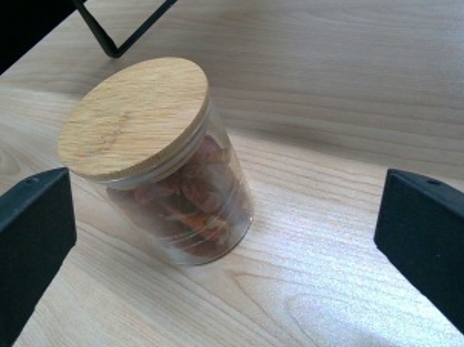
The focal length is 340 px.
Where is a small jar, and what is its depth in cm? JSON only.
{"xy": [146, 143], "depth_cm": 9.6}
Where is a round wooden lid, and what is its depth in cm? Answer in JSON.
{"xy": [134, 120], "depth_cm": 10.5}
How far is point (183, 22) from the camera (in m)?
0.30
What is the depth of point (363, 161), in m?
0.14
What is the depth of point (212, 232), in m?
0.13
